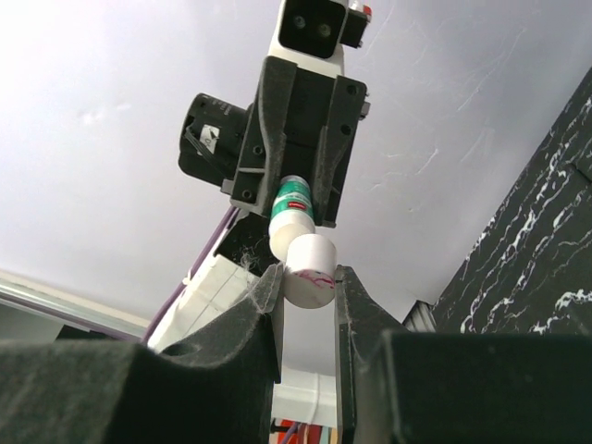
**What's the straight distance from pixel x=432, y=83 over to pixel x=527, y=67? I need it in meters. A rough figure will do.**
0.16 meters

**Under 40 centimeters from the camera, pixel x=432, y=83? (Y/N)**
N

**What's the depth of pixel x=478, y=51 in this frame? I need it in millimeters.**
639 millimeters

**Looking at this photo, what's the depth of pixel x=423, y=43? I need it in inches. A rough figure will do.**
25 inches

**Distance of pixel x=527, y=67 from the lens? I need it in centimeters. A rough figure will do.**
64 centimeters

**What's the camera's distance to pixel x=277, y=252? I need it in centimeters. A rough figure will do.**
17 centimeters

